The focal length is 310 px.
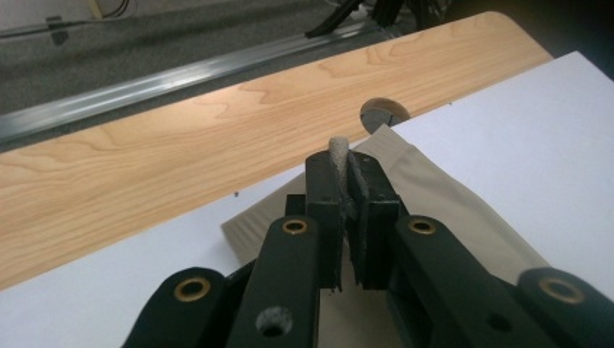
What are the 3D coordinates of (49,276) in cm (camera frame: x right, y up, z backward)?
(-13.7, -5.5, -16.7)

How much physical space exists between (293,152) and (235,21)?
123.2 centimetres

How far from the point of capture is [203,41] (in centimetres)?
120.3

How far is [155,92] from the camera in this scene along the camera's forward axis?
3.447ft

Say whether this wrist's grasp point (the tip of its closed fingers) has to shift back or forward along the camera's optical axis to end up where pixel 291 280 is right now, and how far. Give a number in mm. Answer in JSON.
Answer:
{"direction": "back", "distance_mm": 56}

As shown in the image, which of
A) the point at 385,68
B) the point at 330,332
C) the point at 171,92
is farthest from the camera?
the point at 171,92

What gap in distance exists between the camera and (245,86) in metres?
0.275

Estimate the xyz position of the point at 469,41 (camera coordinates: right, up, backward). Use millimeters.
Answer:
(189, 151, -357)

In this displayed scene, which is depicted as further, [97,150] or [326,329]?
[97,150]

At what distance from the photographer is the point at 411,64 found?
1.058 ft

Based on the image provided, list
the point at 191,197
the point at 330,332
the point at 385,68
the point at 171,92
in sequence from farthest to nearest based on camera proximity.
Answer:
the point at 171,92, the point at 385,68, the point at 191,197, the point at 330,332

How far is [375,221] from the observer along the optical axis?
0.079m

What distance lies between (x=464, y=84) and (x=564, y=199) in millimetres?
141

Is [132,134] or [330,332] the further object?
[132,134]

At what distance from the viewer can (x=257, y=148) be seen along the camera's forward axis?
248 millimetres

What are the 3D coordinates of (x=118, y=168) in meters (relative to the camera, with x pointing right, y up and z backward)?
(-0.133, 0.003, -0.222)

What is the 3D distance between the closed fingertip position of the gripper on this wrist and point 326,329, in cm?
10.1

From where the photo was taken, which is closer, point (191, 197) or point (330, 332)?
point (330, 332)

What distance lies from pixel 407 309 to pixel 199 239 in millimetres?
147

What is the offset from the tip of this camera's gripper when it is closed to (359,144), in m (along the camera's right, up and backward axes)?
(0.030, 0.028, -0.122)

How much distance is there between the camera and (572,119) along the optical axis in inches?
11.35

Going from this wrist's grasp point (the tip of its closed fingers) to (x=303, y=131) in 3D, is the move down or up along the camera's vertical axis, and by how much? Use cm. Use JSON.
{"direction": "up", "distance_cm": 4.2}

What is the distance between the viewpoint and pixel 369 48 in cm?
32.3

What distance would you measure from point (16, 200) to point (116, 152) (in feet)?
0.211

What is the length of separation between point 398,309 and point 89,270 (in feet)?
0.570

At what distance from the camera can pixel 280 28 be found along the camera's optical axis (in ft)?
4.291

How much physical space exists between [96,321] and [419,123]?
0.253 metres
